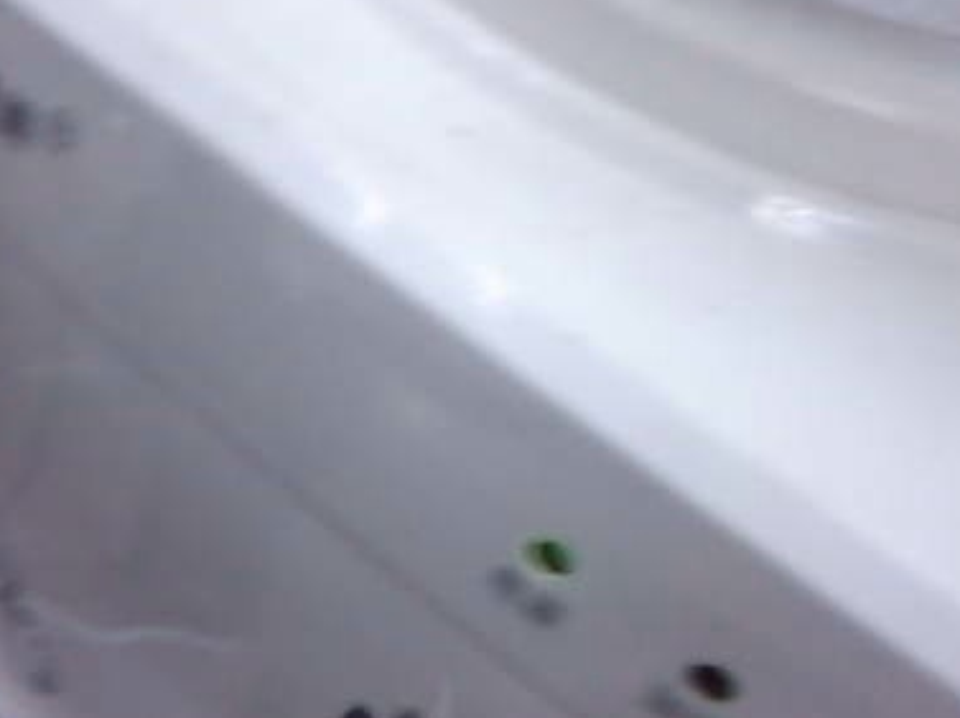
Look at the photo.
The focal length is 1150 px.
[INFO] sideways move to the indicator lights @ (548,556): 1.6 cm to the right
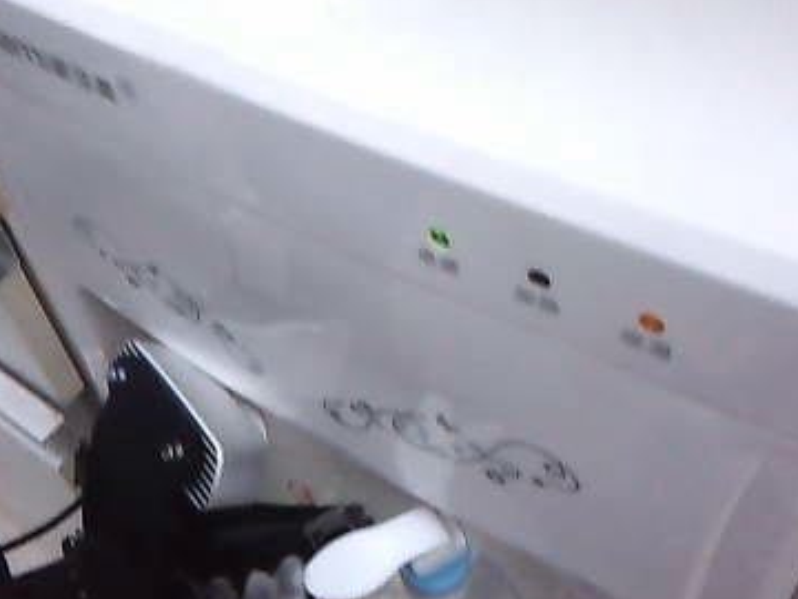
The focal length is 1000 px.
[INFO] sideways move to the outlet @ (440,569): 4.3 cm to the right
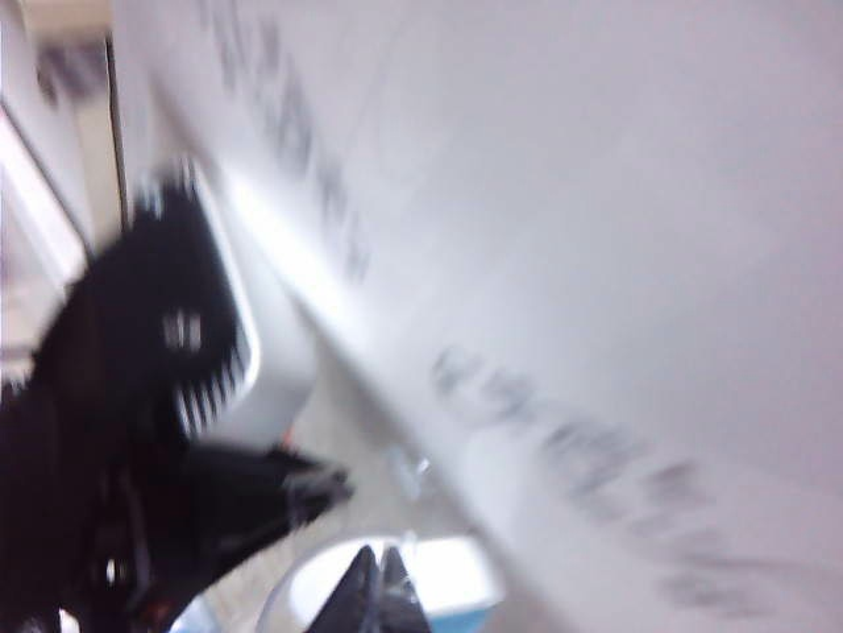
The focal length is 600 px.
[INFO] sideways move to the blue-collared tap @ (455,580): 1.4 cm to the right
